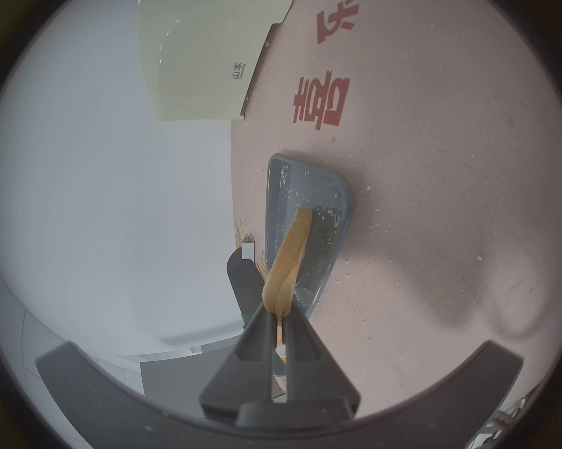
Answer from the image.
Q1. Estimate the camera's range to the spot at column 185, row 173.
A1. The camera sees the spot at column 185, row 173 at a depth of 39.1 centimeters.

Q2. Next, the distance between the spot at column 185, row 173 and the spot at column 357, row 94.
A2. From the spot at column 185, row 173 to the spot at column 357, row 94 it is 46.7 centimeters.

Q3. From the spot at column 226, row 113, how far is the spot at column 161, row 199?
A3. A straight line from the spot at column 226, row 113 to the spot at column 161, row 199 would be 34.7 centimeters long.

